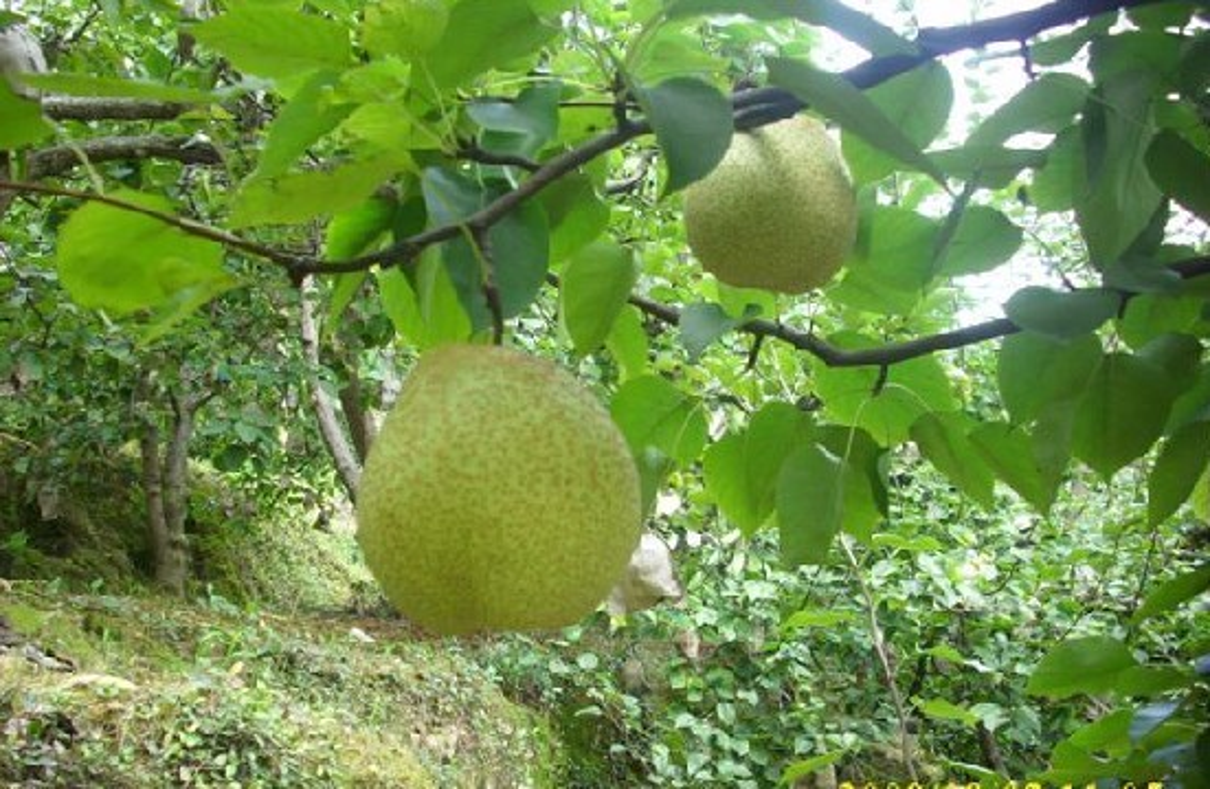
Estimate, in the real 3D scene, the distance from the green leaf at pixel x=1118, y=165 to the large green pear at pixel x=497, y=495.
roughly 28.9 cm

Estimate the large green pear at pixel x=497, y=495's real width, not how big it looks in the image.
roughly 9.5 cm

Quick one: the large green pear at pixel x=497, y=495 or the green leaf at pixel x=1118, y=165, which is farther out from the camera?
the green leaf

